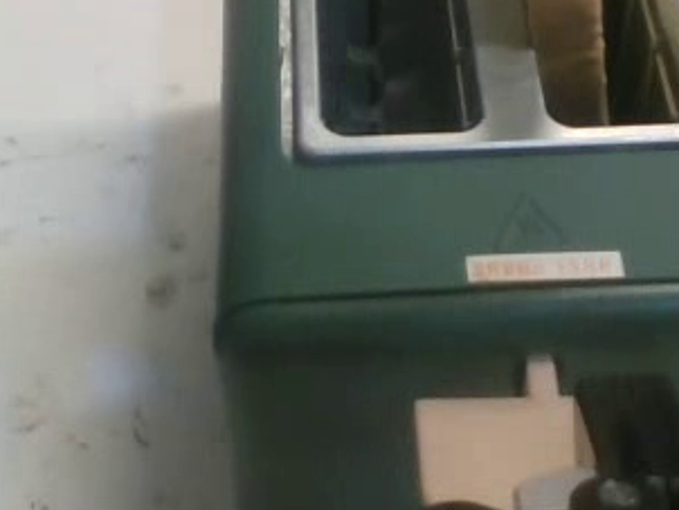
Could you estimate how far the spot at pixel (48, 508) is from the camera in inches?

Maybe 16.0 inches.

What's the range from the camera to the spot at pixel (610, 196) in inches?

10.7 inches or so.

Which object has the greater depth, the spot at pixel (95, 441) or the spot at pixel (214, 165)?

Probably the spot at pixel (214, 165).

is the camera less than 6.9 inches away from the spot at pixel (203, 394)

No.

